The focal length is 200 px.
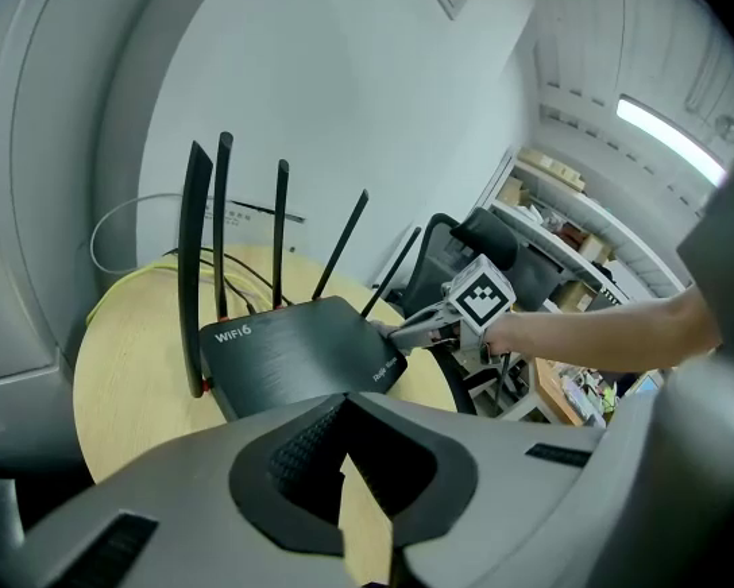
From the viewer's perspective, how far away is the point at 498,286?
23.9cm

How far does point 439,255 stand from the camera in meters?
0.899

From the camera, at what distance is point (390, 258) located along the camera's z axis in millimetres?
973

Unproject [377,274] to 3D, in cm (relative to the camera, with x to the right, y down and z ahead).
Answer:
(5.0, -9.6, 99.1)

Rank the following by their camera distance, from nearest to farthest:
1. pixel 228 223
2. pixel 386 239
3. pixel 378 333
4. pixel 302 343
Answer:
1. pixel 302 343
2. pixel 378 333
3. pixel 228 223
4. pixel 386 239

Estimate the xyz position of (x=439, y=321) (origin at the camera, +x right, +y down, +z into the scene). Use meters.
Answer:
(0.106, 0.040, 0.291)

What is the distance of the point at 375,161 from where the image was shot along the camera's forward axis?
0.556 metres

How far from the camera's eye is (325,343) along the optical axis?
0.260 m

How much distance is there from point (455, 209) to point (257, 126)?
152.9 centimetres

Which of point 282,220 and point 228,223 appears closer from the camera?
point 282,220

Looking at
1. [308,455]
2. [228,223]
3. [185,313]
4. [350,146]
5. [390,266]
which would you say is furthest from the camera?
[390,266]

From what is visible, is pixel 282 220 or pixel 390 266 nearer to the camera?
pixel 282 220

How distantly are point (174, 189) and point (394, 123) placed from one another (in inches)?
23.67

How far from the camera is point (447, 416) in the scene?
0.078 m

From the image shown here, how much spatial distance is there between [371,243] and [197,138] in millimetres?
659

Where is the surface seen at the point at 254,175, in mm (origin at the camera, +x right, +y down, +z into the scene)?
(-249, -267, 378)

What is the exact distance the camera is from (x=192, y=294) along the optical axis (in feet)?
0.329

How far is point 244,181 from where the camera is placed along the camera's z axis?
37.2 cm

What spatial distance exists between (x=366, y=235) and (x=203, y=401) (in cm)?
70.5

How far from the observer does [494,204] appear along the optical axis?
1.640m

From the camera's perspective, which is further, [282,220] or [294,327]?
[294,327]

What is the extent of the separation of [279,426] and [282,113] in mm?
524
